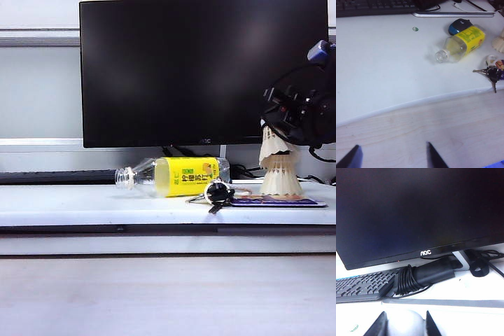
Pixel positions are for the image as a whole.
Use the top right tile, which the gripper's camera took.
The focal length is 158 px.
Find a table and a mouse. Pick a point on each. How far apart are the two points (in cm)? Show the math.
Table: pixel (364, 70), depth ~ 36.5 cm
Mouse: pixel (459, 24), depth ~ 47.4 cm
Gap across the image ~ 29.1 cm
Depth gap = 47.4 - 36.5 = 10.9 cm
Distance = sqrt(gap across the image**2 + depth gap**2) = sqrt(29.1**2 + 10.9**2) = 31.1 cm
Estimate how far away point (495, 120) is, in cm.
40.8
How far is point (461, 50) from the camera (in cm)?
39.7
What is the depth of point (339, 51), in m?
0.39
